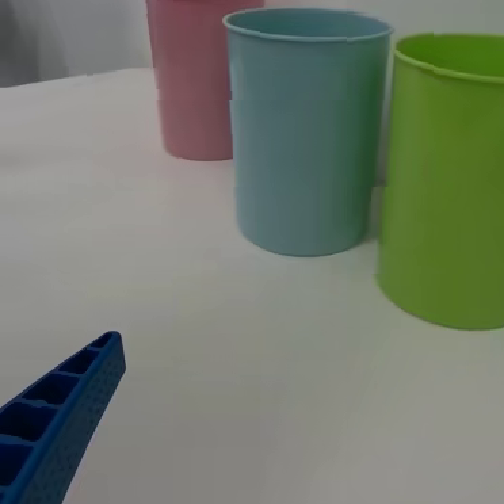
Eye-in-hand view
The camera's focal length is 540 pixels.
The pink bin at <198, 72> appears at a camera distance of 69.2 cm.
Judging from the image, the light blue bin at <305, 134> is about 26.9 cm long.
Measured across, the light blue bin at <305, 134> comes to 14.8 cm.
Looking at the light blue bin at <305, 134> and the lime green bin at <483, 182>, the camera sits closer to the lime green bin.
